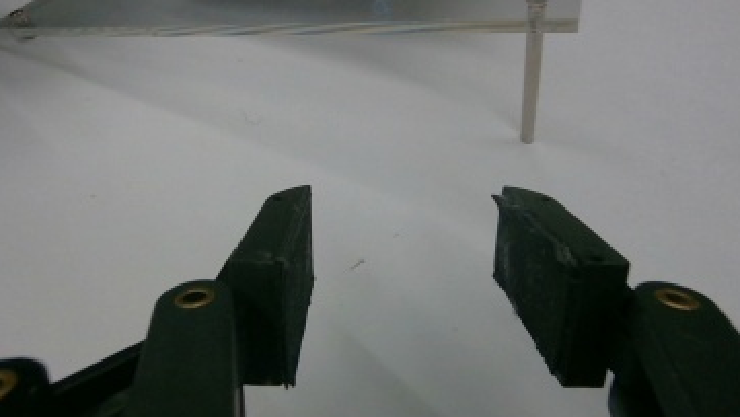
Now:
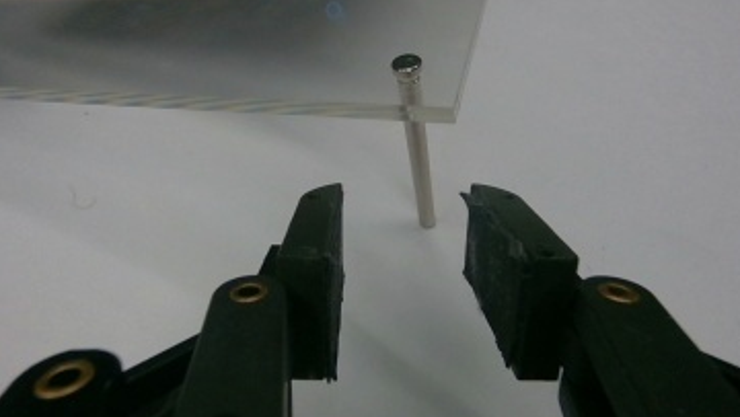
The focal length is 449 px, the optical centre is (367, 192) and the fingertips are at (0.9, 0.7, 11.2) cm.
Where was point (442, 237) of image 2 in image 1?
[543, 150]
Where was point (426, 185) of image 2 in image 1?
[532, 104]
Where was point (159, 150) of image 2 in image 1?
[304, 86]
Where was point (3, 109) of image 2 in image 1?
[174, 57]
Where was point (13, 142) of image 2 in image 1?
[188, 79]
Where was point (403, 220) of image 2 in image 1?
[505, 137]
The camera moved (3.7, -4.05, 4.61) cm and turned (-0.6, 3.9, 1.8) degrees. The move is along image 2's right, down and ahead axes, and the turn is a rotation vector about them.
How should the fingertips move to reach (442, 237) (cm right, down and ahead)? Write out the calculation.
In image 1: (543, 150)
Lens distortion: small
Without the rotation = (543, 150) rotated by (0.6, -3.9, -1.8) degrees = (507, 141)
Parallax in y = 141 - 237 = -96 px
Pixels from centre = 141 - 192 = -51 px
Depth = (focal length * move down - pixels from centre * move ahead) / parallax = (449 * (-4.05) - (-51) * 4.61) / (-96) = (-1818.45 - (-235.11)) / (-96) = -1583.34 / (-96) = 16.5 cm
Right of the camera = (x - centre x) * depth / focal length = (442 - 367) * 16.5 / 449 = 2.8 cm
Down from the camera = (y - centre y) * depth / focal length = (237 - 192) * 16.5 / 449 = 1.7 cm
Offset = (right, down, depth) - fingertips = (2.8, 1.7, 16.5) - (0.9, 0.7, 11.2) = (1.9, 1.0, 5.3) cm
Between the fingers? no
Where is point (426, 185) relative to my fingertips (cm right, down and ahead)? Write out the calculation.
In image 1: (532, 104)
Lens distortion: small
Without the rotation = (532, 104) rotated by (0.6, -3.9, -1.8) degrees = (496, 97)
Parallax in y = 97 - 185 = -88 px
Pixels from centre = 97 - 192 = -95 px
Depth = (focal length * move down - pixels from centre * move ahead) / parallax = (449 * (-4.05) - (-95) * 4.61) / (-88) = (-1818.45 - (-437.95)) / (-88) = -1380.5 / (-88) = 15.7 cm
Right of the camera = (x - centre x) * depth / focal length = (426 - 367) * 15.7 / 449 = 2.1 cm
Down from the camera = (y - centre y) * depth / focal length = (185 - 192) * 15.7 / 449 = -0.2 cm
Offset = (right, down, depth) - fingertips = (2.1, -0.2, 15.7) - (0.9, 0.7, 11.2) = (1.2, -0.9, 4.5) cm
Between the fingers? no
